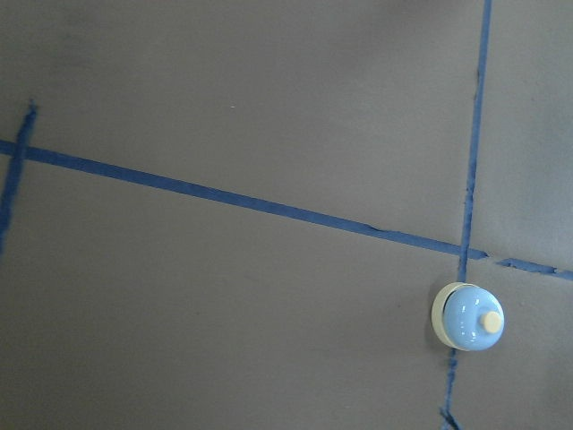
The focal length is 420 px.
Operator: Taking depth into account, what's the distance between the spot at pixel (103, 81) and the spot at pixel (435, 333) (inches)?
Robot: 14.6 in
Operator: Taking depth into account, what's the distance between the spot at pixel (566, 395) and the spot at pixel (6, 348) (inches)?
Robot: 21.0 in
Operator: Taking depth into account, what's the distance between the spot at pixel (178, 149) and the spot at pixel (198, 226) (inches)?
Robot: 2.6 in
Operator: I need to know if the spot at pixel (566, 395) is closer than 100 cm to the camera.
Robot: yes
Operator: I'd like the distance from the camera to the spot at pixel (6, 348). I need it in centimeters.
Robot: 29.6 cm
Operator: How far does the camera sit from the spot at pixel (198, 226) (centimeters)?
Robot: 34.3 cm
